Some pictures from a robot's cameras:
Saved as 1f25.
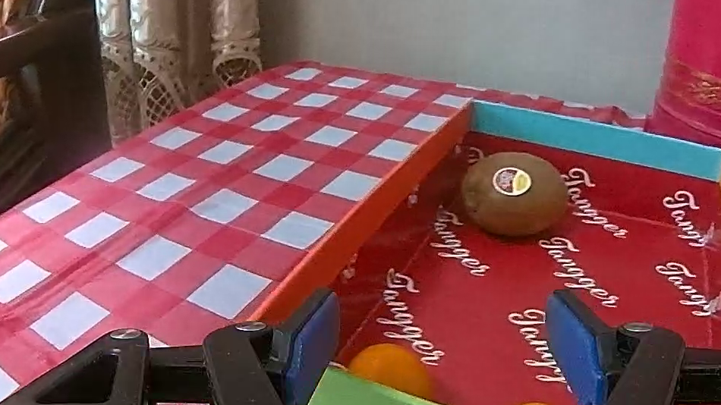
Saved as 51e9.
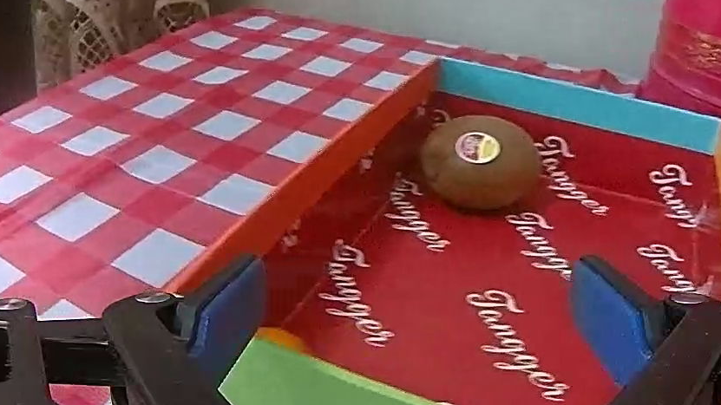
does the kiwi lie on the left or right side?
right
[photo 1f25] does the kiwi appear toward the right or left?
right
